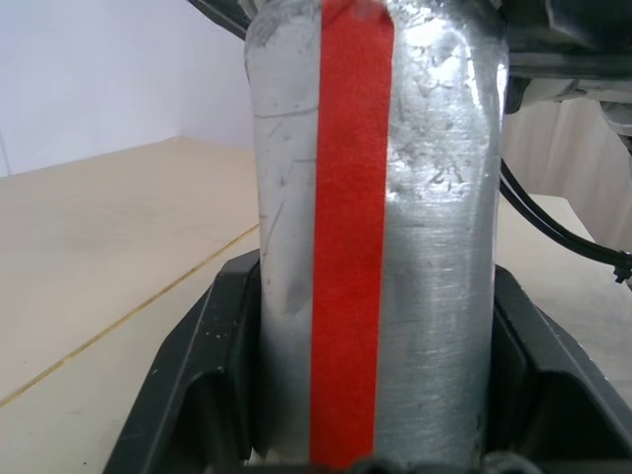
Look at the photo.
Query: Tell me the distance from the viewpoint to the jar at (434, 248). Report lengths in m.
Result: 0.058
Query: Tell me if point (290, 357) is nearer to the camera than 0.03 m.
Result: No
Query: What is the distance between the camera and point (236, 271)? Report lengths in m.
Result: 0.074
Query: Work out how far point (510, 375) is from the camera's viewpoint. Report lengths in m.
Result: 0.060
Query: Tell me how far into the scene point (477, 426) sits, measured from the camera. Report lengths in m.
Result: 0.064
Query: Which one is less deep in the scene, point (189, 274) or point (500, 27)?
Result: point (500, 27)
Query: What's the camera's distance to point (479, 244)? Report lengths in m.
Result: 0.061
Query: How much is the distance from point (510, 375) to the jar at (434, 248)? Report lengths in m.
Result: 0.024
